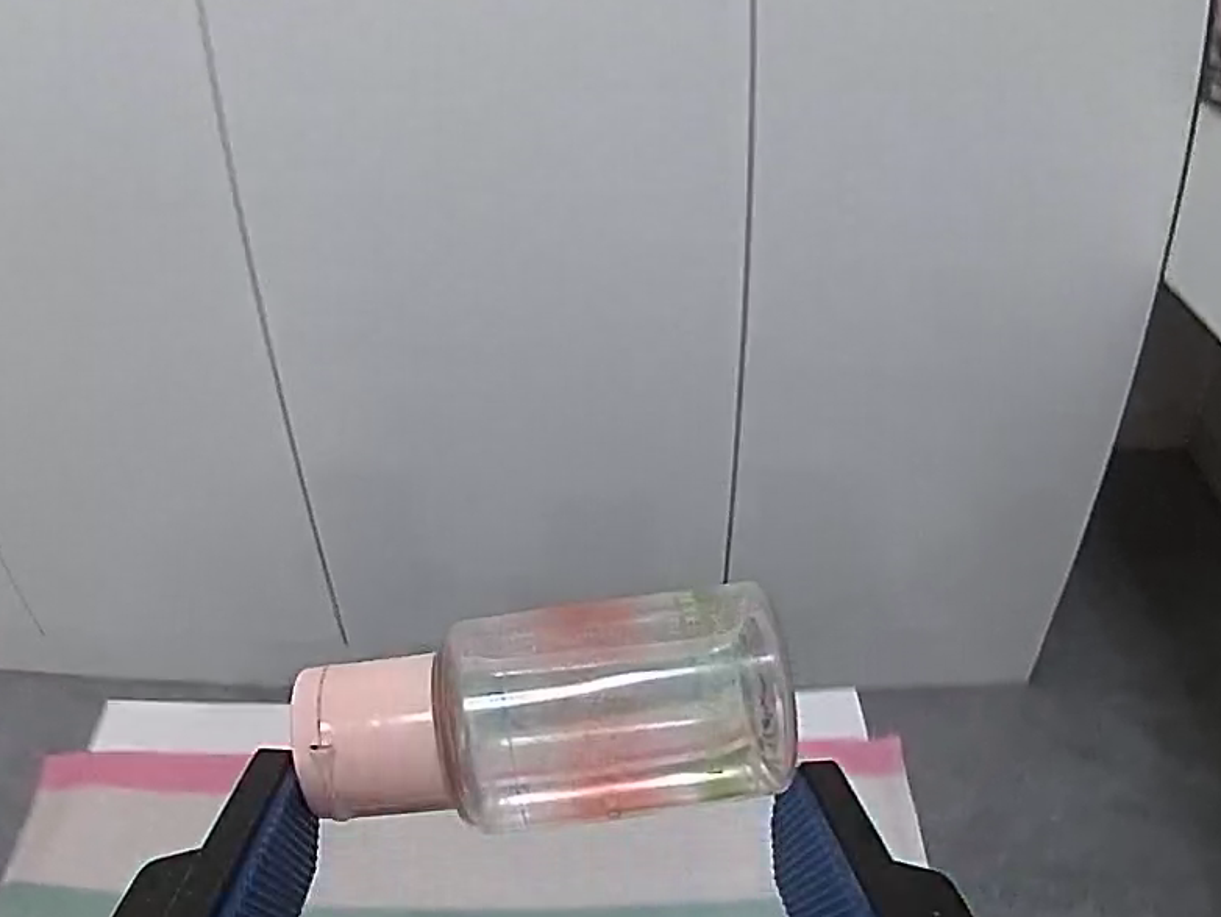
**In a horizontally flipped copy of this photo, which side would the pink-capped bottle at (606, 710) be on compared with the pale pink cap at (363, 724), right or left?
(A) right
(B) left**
B

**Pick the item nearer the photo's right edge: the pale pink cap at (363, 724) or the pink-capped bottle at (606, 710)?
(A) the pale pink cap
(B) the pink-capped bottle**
B

